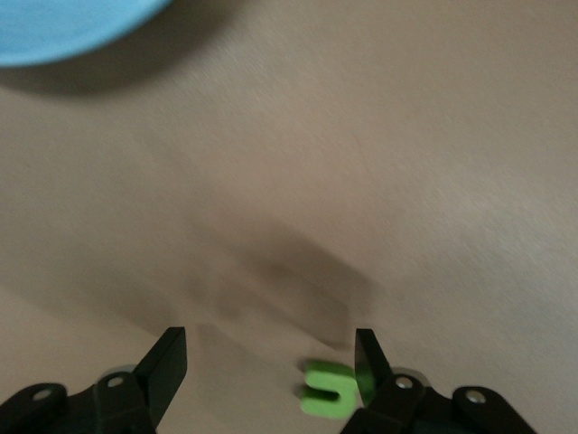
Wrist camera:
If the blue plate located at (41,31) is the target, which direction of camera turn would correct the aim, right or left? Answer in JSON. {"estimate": "left"}
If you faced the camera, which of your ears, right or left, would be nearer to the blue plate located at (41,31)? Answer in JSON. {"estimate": "right"}
